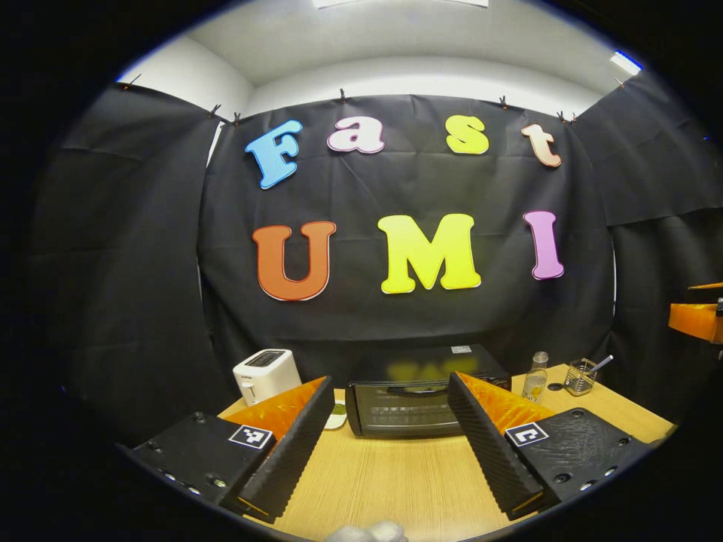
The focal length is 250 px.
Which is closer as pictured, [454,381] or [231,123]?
[454,381]

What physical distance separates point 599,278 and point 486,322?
0.590m

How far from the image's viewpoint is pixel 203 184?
76.4 centimetres

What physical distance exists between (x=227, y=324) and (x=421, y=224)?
825 mm

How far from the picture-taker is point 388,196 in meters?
0.784

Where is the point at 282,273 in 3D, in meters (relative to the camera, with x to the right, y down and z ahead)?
(-0.274, 0.009, 0.796)

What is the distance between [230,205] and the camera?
2.598 ft

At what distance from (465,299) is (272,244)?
2.277ft

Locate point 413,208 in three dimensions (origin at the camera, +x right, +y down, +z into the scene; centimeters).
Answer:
(17.2, -24.0, 77.5)

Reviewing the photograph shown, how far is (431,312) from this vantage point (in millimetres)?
737

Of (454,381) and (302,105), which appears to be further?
(302,105)

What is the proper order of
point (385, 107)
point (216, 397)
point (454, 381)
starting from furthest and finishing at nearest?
point (385, 107) → point (216, 397) → point (454, 381)

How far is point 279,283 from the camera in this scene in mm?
795

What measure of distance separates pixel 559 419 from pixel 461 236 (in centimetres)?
77.1

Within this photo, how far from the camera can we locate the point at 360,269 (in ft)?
2.546

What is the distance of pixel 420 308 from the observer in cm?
74.4

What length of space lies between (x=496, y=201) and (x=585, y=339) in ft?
2.546

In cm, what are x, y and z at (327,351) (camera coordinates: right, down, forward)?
(-11.8, 30.5, 76.1)

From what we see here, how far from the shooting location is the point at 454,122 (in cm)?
76.1

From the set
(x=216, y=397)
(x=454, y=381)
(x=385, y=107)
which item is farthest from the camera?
(x=385, y=107)

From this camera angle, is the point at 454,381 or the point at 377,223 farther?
the point at 377,223

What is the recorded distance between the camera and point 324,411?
0.117 meters

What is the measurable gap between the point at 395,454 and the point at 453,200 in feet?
2.831
